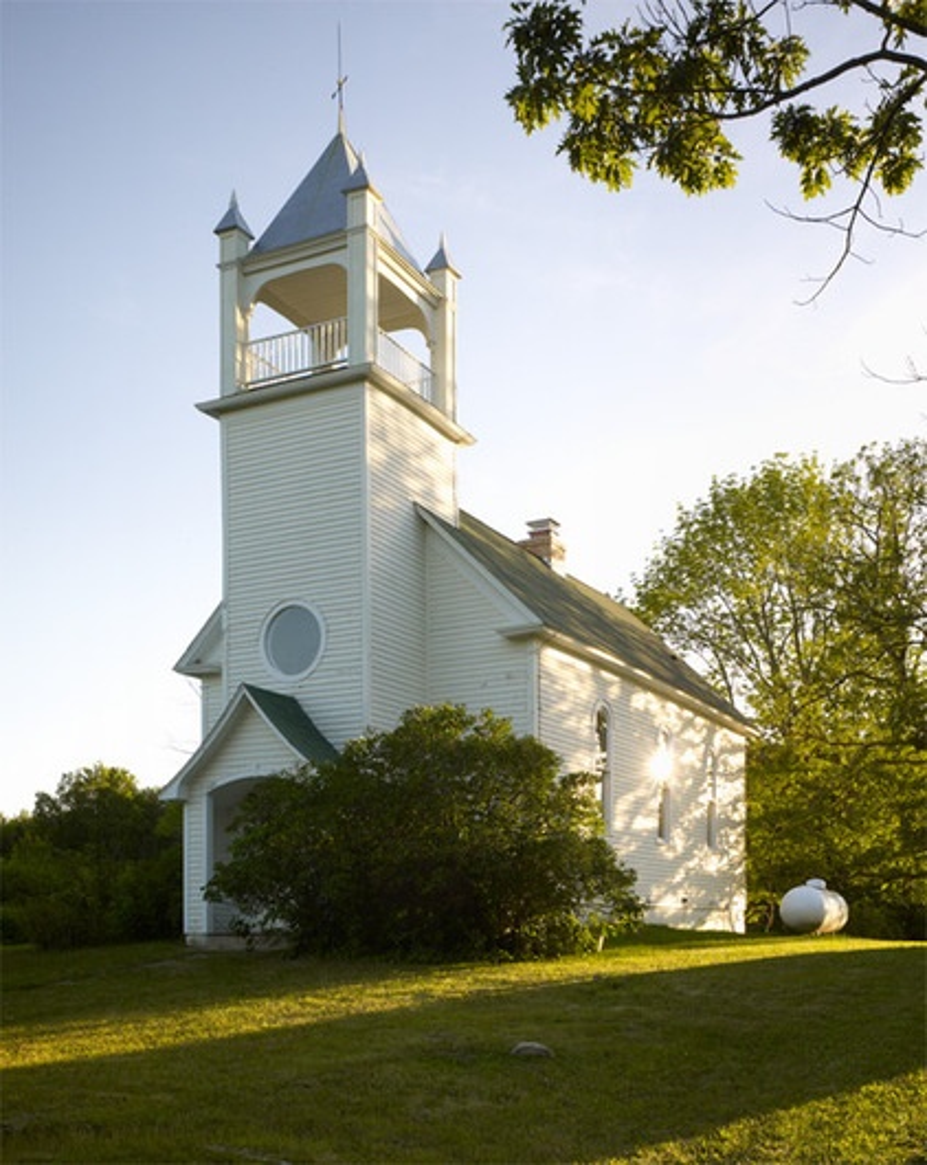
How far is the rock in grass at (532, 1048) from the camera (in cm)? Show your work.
Edge pixels: (511, 1048), (551, 1050)
Actual span ≈ 31.8 cm
Span in the image = √((551 − 511)² + (1050 − 1048)²) = 40 px
Focal length ≈ 1310 px
Depth = focal length × actual span / span in the image = 1310 × 31.8 / 40 = 1041.5 cm
